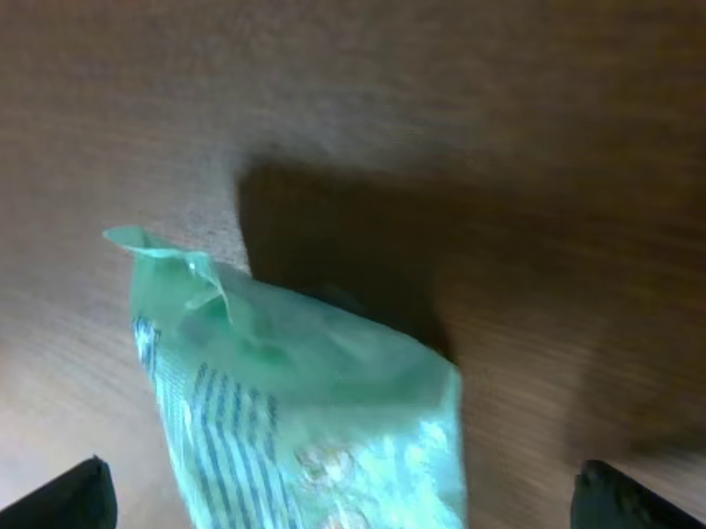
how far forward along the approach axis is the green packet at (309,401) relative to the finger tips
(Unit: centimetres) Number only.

0.7

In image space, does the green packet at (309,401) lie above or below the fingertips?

above

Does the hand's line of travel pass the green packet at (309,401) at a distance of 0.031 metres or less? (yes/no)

yes

